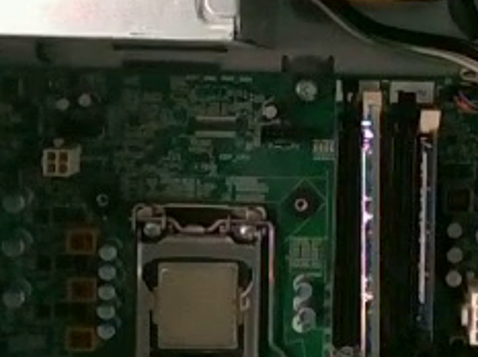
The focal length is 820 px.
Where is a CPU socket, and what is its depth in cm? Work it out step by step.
Position in the image: (200, 255)
Opposite edges: (138, 298), (261, 298)
Apparent size = 261 − 138 = 123 px
Physical size ≈ 4.6 cm
Distance from the camera = focal length × physical size / apparent size = 820 × 4.6 / 123 = 30.7 cm
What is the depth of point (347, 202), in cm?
30.2
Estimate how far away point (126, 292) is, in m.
0.306
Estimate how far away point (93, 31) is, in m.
0.166
